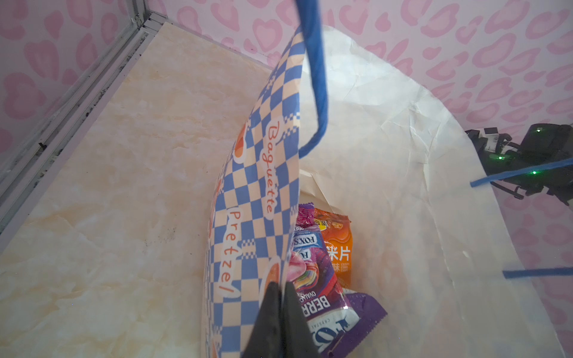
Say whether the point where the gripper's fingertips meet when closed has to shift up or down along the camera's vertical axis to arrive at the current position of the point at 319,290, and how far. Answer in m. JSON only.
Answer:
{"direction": "down", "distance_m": 0.056}

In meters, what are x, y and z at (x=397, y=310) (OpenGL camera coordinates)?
(0.129, -0.135, -0.218)

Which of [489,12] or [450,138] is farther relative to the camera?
[489,12]

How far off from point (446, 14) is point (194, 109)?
0.56 meters

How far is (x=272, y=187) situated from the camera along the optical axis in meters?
0.10

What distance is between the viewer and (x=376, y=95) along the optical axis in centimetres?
19.2

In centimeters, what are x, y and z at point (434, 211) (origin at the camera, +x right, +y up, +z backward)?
(16.5, -3.3, -21.4)

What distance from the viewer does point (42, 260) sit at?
243 mm

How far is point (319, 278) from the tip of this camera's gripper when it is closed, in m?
0.13

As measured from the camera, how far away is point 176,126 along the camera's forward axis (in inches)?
14.69

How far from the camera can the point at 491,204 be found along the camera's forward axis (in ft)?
0.57

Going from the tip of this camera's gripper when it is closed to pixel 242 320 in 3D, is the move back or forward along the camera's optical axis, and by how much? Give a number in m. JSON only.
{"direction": "forward", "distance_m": 0.029}

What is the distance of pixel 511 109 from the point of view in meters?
0.58

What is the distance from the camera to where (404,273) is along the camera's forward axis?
22.7cm

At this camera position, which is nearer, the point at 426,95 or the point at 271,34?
the point at 426,95

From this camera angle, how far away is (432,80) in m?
0.54

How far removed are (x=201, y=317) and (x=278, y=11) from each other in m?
0.57

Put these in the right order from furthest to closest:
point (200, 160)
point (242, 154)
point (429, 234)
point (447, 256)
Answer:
point (200, 160) > point (429, 234) > point (447, 256) > point (242, 154)

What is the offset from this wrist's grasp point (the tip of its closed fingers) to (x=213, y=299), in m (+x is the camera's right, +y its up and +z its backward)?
(-0.048, -0.034, -0.055)

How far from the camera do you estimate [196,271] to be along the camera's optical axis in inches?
11.64

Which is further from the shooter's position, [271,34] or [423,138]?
[271,34]

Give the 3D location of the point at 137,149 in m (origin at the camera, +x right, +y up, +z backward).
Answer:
(-0.235, 0.045, -0.332)

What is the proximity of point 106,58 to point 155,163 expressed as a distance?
0.27m

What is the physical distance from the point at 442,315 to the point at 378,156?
165 millimetres

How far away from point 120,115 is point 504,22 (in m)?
0.78

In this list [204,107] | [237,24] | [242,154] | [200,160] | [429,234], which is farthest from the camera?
[237,24]

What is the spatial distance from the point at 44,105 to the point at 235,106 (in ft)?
1.04
